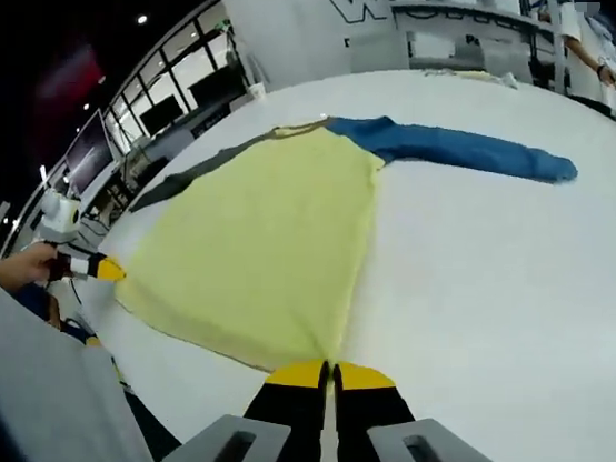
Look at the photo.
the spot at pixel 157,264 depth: 11 inches
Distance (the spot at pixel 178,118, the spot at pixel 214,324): 128 inches
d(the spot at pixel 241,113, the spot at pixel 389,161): 31 inches
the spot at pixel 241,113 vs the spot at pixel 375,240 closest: the spot at pixel 375,240
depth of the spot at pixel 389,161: 11 inches
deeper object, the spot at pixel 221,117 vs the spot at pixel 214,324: the spot at pixel 221,117
